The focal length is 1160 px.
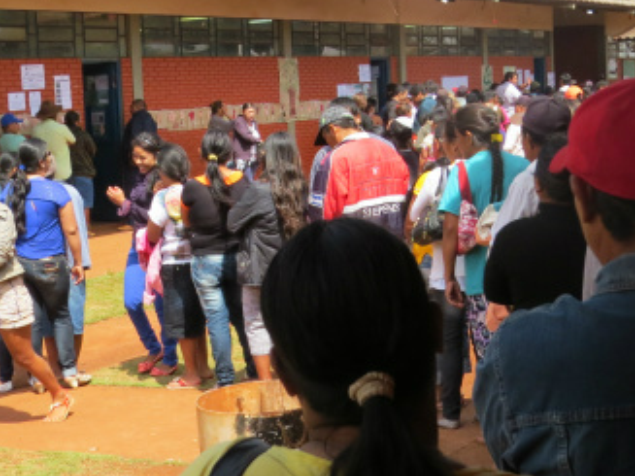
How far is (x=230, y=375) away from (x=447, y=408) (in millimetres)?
1892

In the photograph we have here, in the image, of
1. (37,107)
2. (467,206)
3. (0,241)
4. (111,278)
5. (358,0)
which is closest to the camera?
(467,206)

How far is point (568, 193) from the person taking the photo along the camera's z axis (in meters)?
4.14

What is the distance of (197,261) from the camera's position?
8041 millimetres

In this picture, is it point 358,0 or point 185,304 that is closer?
point 185,304

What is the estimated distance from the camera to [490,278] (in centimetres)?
403

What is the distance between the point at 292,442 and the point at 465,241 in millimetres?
2725

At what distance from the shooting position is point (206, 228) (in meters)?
7.89

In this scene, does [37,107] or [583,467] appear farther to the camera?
[37,107]

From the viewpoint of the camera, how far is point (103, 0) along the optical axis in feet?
57.2

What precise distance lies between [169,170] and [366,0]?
15904 mm

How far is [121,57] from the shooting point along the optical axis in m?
18.1

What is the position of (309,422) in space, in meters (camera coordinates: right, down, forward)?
(-0.01, 0.26, 1.65)

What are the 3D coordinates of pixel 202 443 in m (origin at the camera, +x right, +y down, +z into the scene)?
(-0.39, 0.70, 3.97)

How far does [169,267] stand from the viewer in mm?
8359

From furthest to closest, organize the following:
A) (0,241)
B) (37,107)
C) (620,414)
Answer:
(37,107) > (0,241) > (620,414)

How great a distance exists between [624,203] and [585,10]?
29.5m

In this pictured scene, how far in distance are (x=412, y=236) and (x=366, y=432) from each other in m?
5.57

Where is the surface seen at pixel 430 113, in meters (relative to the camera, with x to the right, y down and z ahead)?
(1.25, -1.38, 12.90)

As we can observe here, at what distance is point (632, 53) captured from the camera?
34.6 m

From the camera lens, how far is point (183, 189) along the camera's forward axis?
26.0 feet

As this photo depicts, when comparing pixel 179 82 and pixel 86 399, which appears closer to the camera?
pixel 86 399

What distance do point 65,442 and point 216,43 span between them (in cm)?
1323
